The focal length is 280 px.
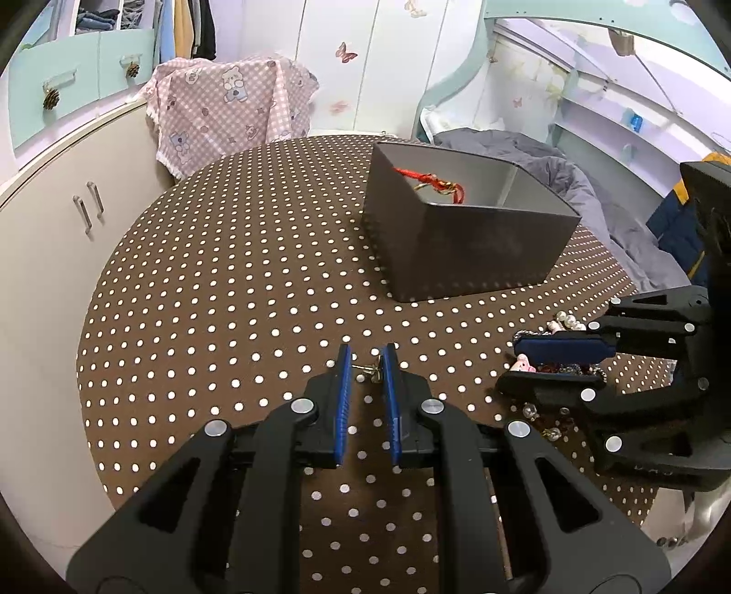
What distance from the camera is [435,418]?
72 millimetres

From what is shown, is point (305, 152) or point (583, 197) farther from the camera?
point (583, 197)

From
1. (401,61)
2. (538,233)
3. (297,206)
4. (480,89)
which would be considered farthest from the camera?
(480,89)

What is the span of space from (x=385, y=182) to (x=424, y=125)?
1576 mm

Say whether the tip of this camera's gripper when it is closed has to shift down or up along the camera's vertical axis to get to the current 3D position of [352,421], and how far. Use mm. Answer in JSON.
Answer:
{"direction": "down", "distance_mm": 27}

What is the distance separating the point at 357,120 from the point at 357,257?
161.3cm

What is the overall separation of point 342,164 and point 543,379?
0.30m

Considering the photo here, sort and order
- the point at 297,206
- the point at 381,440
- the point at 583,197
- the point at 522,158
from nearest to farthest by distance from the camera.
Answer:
the point at 381,440
the point at 297,206
the point at 583,197
the point at 522,158

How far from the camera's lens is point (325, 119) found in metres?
1.46

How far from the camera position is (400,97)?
1.42 m

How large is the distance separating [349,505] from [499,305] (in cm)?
15.4

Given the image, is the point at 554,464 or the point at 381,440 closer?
the point at 554,464

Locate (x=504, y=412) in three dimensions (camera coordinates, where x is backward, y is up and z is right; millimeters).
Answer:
(-124, -68, 72)

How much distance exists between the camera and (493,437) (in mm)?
68

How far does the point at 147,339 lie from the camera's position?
0.395ft

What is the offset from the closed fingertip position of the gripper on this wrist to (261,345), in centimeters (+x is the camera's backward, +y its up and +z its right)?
(-0.4, 0.3, -5.3)

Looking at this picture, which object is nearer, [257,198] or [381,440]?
[381,440]

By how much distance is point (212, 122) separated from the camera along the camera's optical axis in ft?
2.43

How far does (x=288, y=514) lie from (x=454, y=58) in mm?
1935

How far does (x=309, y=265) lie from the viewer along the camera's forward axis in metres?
0.18

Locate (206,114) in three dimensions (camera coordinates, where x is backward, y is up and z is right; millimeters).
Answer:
(-717, 567, -539)

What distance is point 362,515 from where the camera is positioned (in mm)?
84

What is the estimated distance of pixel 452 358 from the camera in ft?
0.48

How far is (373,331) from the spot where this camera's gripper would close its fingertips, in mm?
23

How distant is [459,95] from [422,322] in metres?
1.84

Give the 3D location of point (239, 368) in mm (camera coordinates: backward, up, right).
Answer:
(-123, -42, -61)

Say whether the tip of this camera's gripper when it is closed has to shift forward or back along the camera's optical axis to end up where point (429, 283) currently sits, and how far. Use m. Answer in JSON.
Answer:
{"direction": "forward", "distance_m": 0.033}
